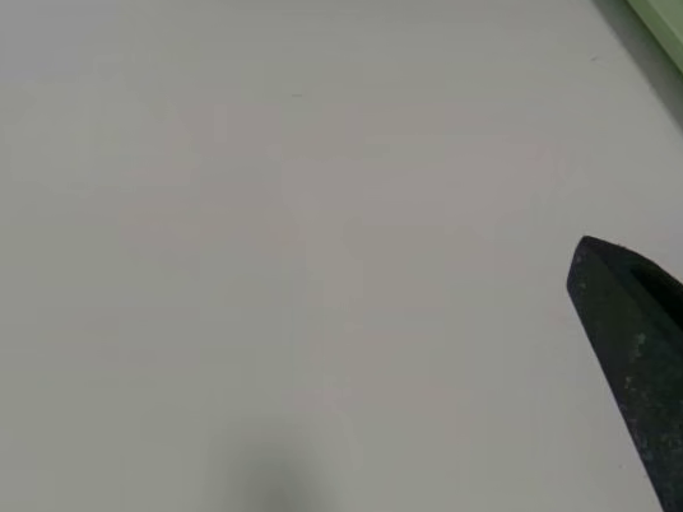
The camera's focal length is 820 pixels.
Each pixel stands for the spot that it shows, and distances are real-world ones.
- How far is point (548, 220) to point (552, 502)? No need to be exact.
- 101 mm
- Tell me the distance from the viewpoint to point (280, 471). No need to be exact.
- 194 mm
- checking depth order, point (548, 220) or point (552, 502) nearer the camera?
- Point (552, 502)
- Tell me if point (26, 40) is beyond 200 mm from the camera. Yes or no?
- Yes
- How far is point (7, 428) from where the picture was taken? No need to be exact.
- 194 mm
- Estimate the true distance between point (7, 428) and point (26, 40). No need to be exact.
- 198 mm
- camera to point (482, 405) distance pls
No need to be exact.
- 215 mm
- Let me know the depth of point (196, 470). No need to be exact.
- 192 mm
